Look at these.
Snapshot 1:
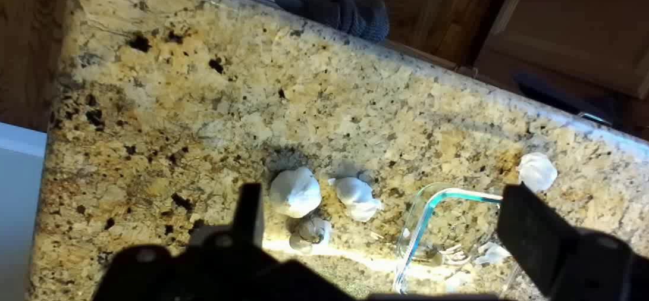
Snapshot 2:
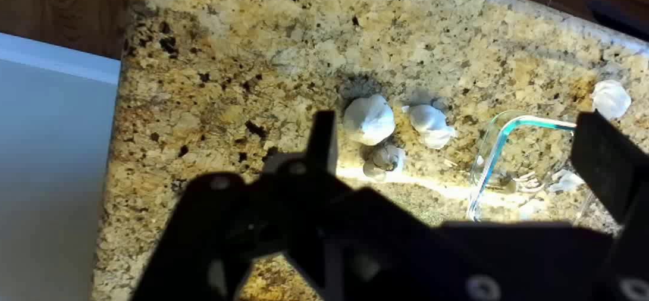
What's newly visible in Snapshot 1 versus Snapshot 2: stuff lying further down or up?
Up.
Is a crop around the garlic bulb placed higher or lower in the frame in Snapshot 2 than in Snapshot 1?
Higher.
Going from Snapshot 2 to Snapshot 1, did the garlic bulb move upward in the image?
No.
